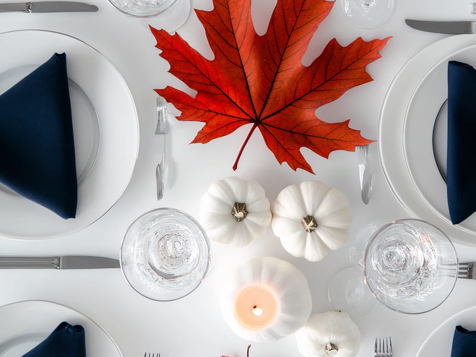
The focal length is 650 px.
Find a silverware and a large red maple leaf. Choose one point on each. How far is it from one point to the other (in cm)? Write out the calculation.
Silverware: at (162, 133), depth ≈ 76.0 cm
Large red maple leaf: at (266, 71), depth ≈ 73.7 cm
Gap across the image ≈ 14.1 cm
Depth gap = 76.0 - 73.7 = 2.3 cm
Total distance = √(gap across the image² + depth gap²) = √(14.1² + 2.3²) = 14.3 cm
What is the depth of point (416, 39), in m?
0.768
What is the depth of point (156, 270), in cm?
72.6
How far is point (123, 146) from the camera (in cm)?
75.2
